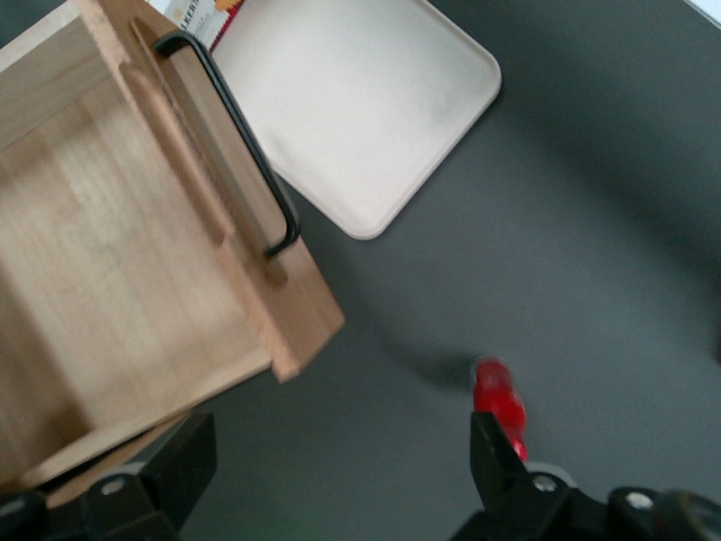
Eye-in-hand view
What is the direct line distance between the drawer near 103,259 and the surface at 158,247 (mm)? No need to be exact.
56
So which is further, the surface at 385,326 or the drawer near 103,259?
surface at 385,326
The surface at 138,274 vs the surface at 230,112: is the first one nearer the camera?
No.
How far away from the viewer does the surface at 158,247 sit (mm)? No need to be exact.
359
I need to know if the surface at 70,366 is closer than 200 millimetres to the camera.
No.
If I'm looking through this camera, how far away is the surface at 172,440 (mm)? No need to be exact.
120
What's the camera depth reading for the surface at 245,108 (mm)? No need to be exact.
559
